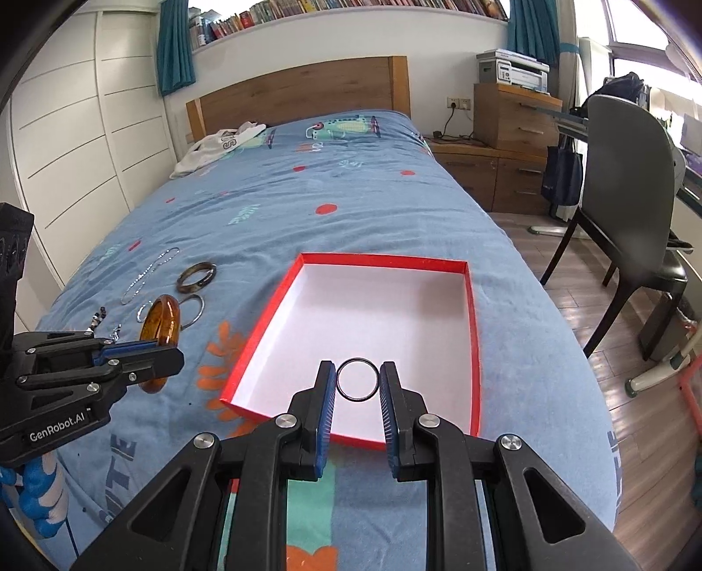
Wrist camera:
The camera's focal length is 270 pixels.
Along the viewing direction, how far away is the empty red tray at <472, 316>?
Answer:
234 millimetres
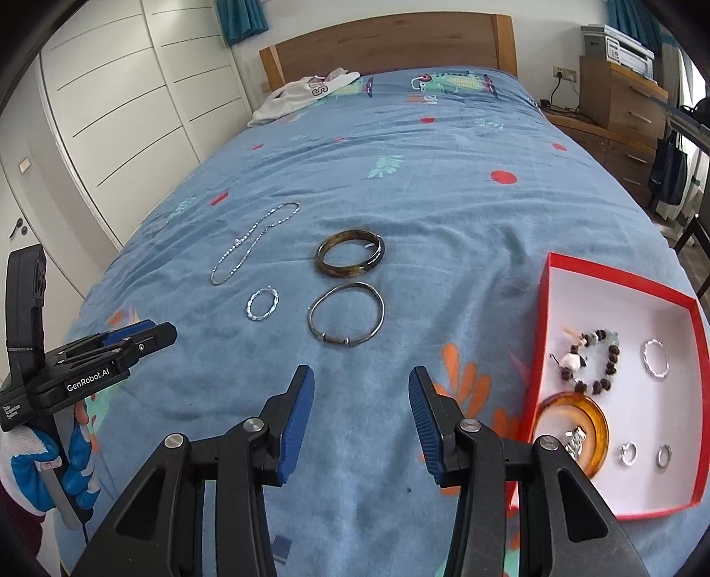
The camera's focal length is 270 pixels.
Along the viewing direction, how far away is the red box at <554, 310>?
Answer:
200 millimetres
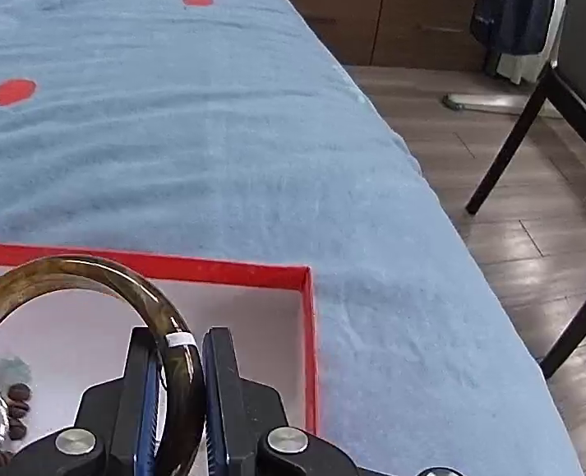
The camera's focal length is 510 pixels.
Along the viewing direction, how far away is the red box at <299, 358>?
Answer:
225 millimetres
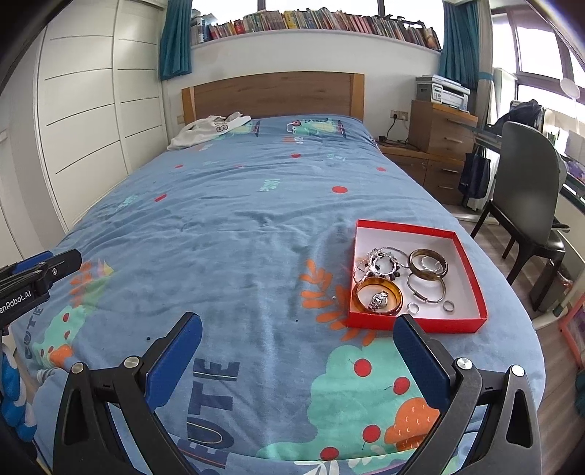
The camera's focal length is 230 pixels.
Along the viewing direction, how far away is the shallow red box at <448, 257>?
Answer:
355 millimetres
